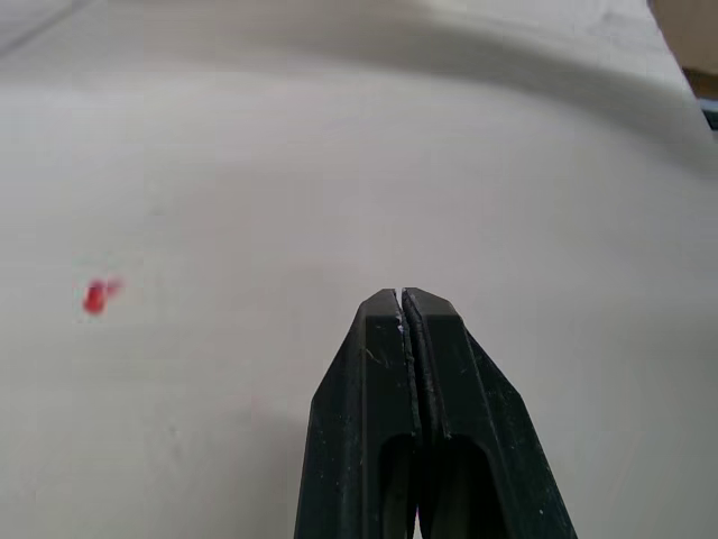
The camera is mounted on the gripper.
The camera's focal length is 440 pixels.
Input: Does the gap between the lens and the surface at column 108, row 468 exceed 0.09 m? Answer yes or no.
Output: yes
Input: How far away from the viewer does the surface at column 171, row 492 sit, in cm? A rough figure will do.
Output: About 11 cm.
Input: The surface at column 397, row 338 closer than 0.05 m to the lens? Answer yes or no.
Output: no
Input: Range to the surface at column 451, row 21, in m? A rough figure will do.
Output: Approximately 0.32 m.
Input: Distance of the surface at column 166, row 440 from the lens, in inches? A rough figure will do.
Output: Depth: 5 in.
